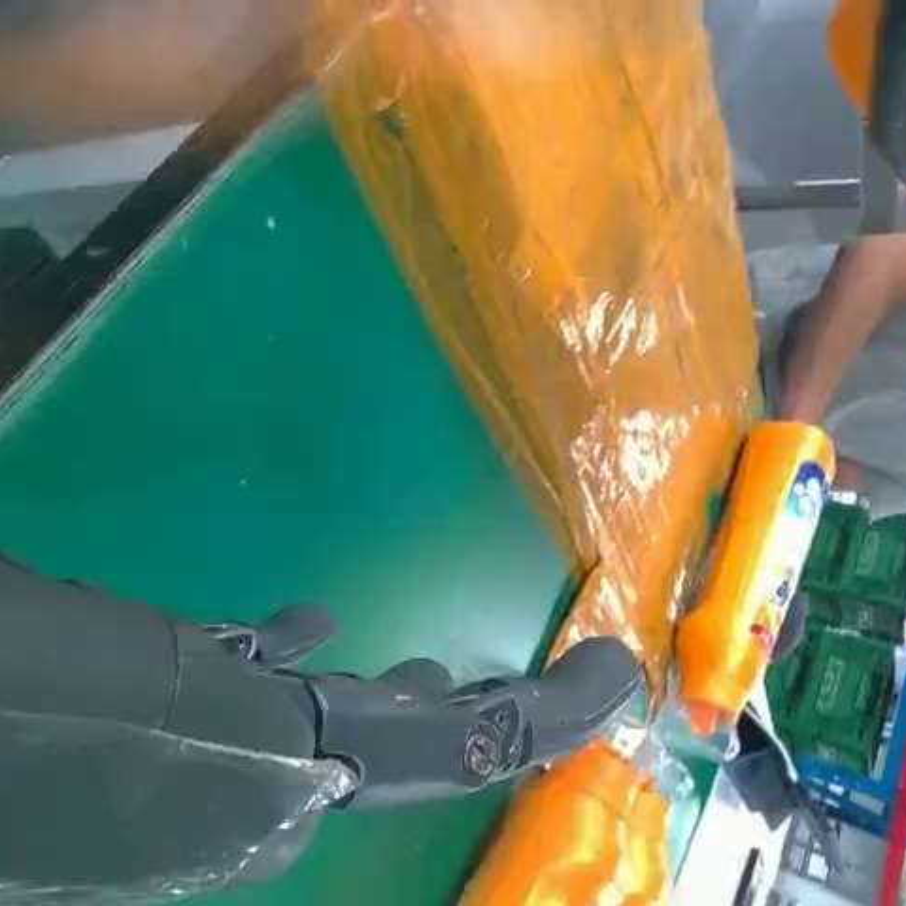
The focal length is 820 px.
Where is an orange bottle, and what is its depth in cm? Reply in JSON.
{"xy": [786, 461], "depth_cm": 66.2}
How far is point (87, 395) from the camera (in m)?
0.227
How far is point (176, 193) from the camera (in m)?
0.250
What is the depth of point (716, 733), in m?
0.606
